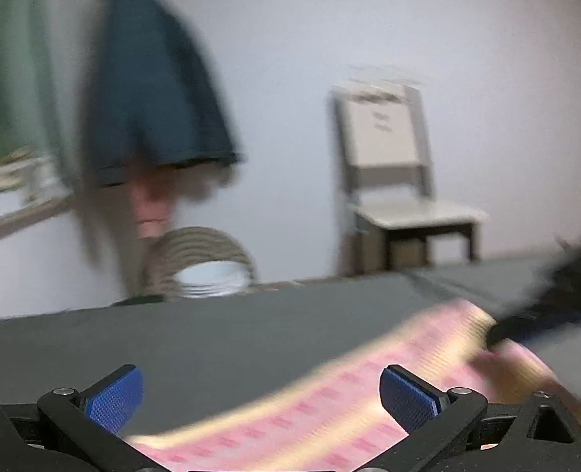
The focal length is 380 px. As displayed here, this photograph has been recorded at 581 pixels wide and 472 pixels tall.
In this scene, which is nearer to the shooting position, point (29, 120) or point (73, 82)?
point (29, 120)

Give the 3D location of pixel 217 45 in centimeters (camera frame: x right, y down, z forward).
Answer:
(-27.5, -77.4, 138.3)

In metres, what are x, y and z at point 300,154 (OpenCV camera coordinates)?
(0.044, -0.337, 1.542)

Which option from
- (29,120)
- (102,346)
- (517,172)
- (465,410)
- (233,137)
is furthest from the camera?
(517,172)

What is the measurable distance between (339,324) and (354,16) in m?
1.457

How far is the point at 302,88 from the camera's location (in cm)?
147.4

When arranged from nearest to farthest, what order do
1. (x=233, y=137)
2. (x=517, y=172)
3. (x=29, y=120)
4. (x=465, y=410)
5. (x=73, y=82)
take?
1. (x=465, y=410)
2. (x=29, y=120)
3. (x=73, y=82)
4. (x=233, y=137)
5. (x=517, y=172)

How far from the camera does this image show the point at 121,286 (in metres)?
1.459

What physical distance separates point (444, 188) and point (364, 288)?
4.284ft

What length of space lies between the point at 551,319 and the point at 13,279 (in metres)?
0.990

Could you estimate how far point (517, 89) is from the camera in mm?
1536

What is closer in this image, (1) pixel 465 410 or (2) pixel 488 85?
(1) pixel 465 410

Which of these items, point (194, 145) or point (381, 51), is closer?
point (194, 145)

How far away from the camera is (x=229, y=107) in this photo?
1.459 m

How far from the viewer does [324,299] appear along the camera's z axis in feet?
1.529

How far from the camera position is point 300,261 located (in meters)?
1.648

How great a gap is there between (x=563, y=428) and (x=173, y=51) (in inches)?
52.22

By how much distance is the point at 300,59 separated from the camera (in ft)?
4.733

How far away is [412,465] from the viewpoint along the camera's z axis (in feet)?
0.202

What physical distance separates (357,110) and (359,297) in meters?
1.165

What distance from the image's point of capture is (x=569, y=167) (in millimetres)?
1650

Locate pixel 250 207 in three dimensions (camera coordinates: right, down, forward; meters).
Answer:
(-0.162, -0.119, 1.572)

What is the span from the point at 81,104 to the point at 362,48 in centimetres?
112.5
